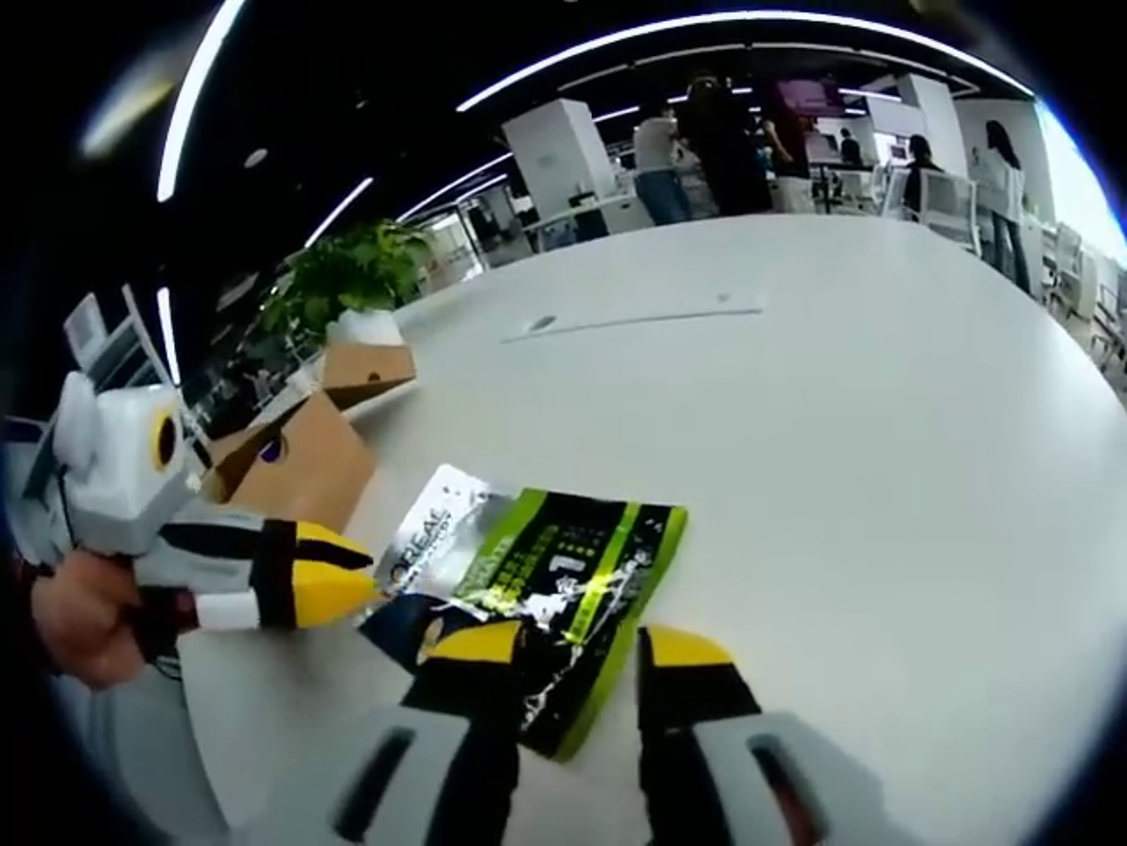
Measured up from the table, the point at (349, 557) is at three centimetres.
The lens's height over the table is thirteen centimetres.
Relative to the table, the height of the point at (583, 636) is zero centimetres.
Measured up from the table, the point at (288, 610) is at six centimetres.
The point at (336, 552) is three centimetres above the table.
